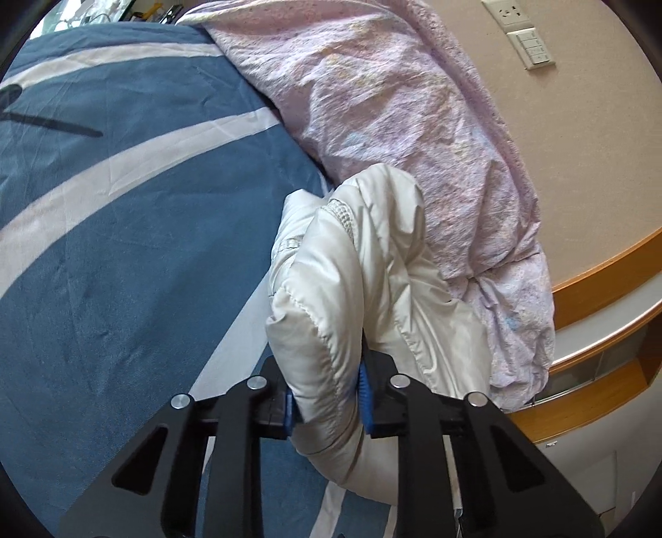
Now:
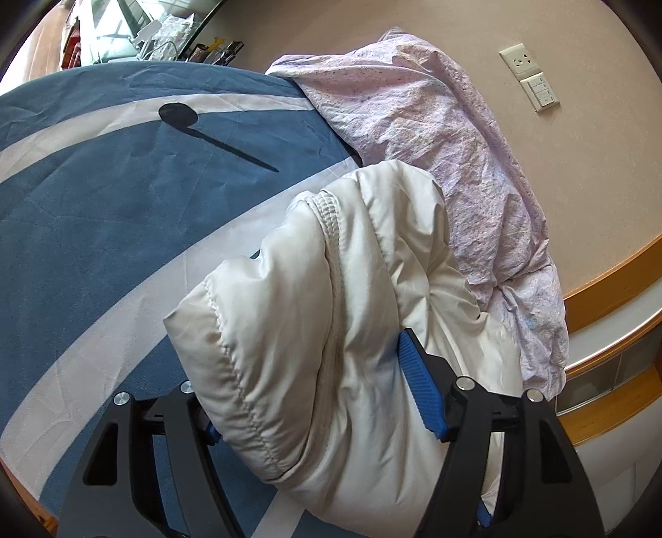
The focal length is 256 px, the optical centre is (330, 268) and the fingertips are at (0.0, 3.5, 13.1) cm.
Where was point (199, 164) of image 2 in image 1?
out of view
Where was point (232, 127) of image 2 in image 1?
[58, 91]
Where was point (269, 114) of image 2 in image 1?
[136, 64]
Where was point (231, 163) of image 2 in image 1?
[32, 141]
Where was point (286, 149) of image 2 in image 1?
[135, 102]
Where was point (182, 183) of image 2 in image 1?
out of view
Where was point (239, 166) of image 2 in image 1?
[41, 143]
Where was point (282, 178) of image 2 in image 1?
[104, 141]
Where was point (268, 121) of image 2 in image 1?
[126, 72]
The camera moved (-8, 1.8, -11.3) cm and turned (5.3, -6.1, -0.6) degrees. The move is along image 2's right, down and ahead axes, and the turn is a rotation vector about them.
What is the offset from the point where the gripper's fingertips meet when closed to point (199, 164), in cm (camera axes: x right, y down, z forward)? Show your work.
Match in image 1: out of view, so can't triangulate
Depth ≈ 15.6 cm
Right of the camera ≈ -9.4 cm
Down from the camera ≈ -7.5 cm
From the fingertips = (right, down, depth) − fingertips = (-9.4, -7.5, 15.6) − (0.0, 3.5, 13.1) = (-9.4, -11.0, 2.5) cm
Between the fingers? no
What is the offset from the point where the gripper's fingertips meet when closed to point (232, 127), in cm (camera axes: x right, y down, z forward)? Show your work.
Match in image 1: (58, 91)
Lens distortion: too large to triangulate
Depth ≈ 19.7 cm
Right of the camera ≈ -9.0 cm
Down from the camera ≈ -13.0 cm
From the fingertips = (right, down, depth) − fingertips = (-9.0, -13.0, 19.7) − (0.0, 3.5, 13.1) = (-9.0, -16.5, 6.6) cm
Between the fingers? no
